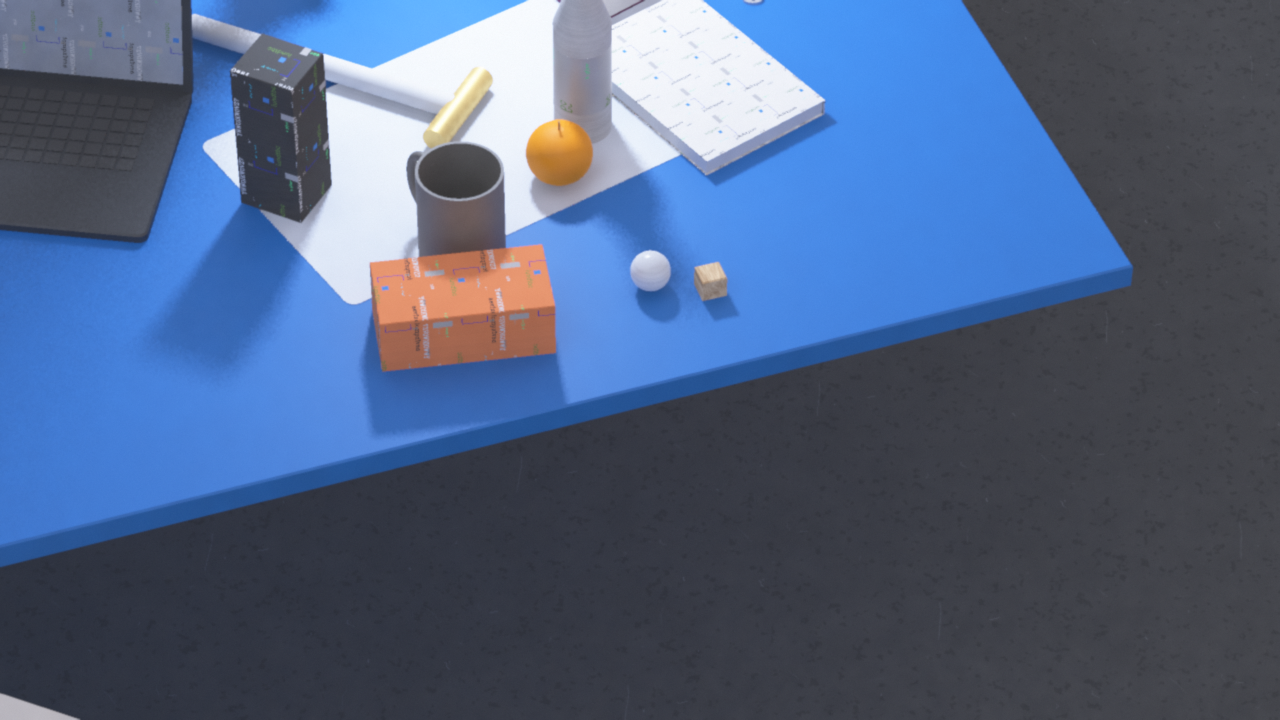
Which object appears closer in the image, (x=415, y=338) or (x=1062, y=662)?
(x=415, y=338)

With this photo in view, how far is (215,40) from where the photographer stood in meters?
4.264

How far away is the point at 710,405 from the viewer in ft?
16.132

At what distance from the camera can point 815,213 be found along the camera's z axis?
410.1 centimetres

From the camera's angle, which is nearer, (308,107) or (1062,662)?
(308,107)

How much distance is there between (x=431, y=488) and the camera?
189.61 inches

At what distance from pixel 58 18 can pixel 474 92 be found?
433 millimetres

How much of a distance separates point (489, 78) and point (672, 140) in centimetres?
20.6

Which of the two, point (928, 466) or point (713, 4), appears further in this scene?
point (928, 466)

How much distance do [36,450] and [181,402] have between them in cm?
14.7

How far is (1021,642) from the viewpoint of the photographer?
4.648 m

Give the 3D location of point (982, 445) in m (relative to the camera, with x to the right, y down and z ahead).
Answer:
(0.409, 0.102, 4.871)

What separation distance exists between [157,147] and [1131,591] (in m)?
1.290

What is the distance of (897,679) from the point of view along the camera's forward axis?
181.40 inches

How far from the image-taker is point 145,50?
419.0 centimetres

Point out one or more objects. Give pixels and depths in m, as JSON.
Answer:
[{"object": "mug", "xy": [458, 198], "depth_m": 4.056}, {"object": "box", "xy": [281, 127], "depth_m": 4.003}]

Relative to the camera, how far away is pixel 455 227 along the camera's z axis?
3.970 m

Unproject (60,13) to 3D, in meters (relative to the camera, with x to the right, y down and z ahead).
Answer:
(-0.594, -0.355, 4.180)
